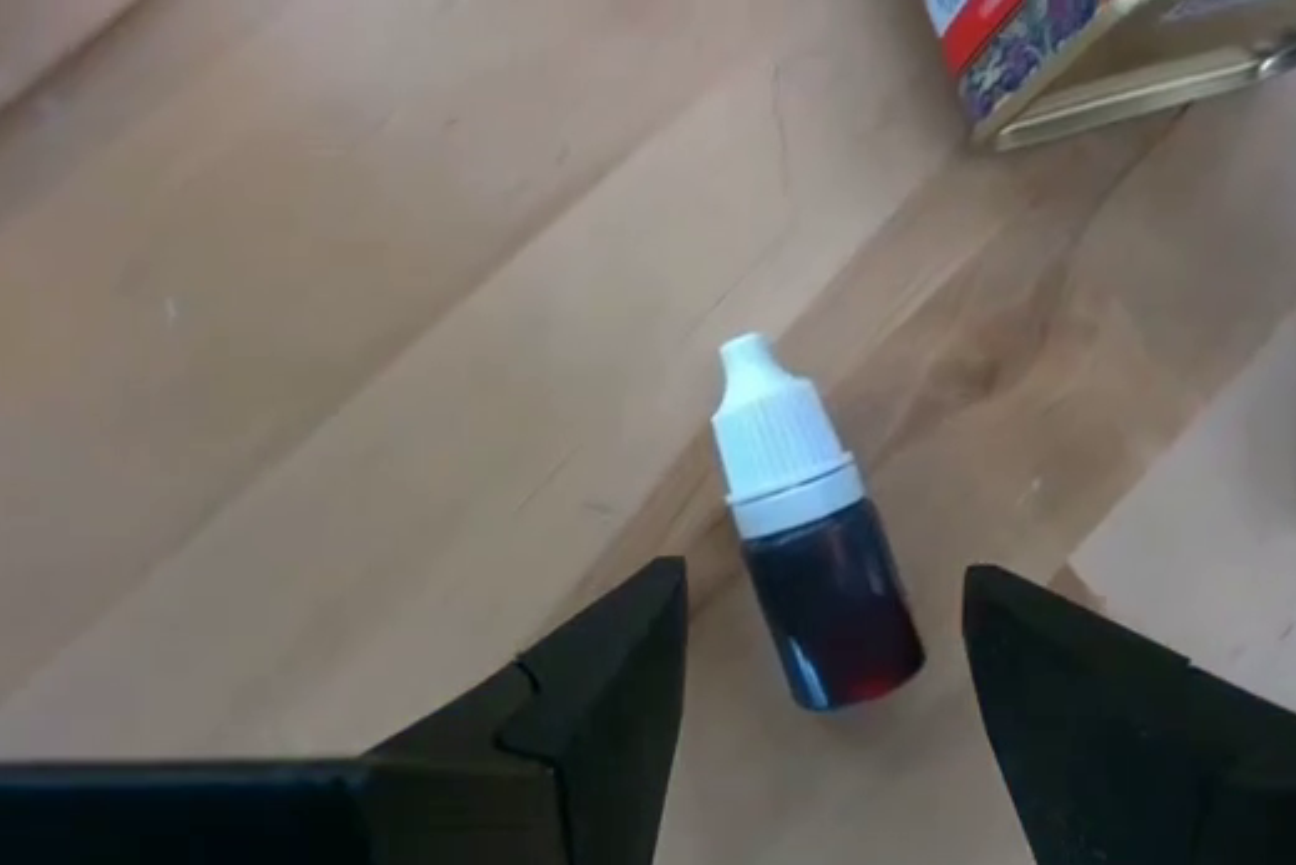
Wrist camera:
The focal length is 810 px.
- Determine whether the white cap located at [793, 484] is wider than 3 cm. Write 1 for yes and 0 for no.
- 0
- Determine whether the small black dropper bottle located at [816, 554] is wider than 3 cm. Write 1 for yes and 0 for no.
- 0
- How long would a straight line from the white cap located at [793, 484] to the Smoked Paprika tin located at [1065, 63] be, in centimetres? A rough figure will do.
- About 6 cm.
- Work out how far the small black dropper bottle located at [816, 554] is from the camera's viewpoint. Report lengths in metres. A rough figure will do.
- About 0.10 m.
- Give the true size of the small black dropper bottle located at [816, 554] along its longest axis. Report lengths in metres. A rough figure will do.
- About 0.05 m.
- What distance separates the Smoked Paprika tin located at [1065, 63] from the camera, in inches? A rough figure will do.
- About 4 in.
